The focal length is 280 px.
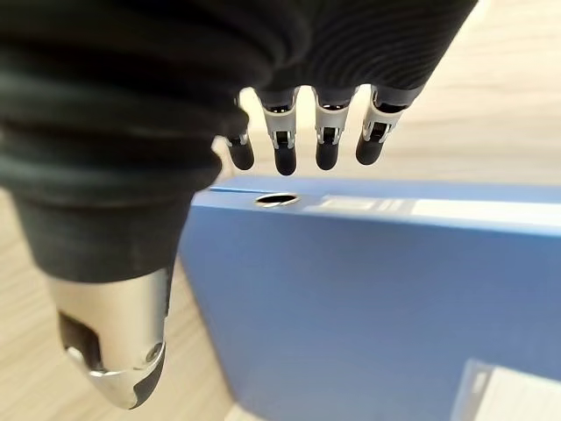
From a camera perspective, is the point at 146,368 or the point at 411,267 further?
the point at 411,267

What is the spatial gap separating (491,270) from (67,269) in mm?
165

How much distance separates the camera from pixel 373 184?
18.9 centimetres

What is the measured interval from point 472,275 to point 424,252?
0.024m

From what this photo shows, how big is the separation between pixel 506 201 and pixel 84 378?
27.0 centimetres

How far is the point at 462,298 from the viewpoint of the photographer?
0.143 m

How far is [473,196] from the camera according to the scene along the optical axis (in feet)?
0.521

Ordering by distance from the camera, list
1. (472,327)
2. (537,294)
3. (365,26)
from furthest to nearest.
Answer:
(472,327), (537,294), (365,26)

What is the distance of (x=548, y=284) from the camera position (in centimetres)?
12.3

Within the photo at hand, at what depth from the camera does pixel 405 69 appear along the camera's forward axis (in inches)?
3.12

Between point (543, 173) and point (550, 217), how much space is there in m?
0.109

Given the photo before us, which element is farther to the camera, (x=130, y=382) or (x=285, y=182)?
(x=285, y=182)

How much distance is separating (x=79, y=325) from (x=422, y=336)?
0.580ft

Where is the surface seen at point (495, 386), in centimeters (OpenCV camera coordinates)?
(13.2, 9.4, 15.6)

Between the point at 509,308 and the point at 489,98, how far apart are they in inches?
5.85

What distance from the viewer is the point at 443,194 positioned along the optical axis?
165 millimetres

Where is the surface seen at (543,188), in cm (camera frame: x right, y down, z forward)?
(17.3, -2.2, 16.9)

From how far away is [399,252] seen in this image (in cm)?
14.6

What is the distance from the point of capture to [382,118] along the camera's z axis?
0.127 m

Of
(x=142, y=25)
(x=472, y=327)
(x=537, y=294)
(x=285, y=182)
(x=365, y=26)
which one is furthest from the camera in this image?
(x=285, y=182)

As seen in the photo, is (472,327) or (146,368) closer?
(146,368)

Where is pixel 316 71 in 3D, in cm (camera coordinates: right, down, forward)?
(1.4, -4.2, 7.6)

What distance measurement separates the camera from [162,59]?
42 mm
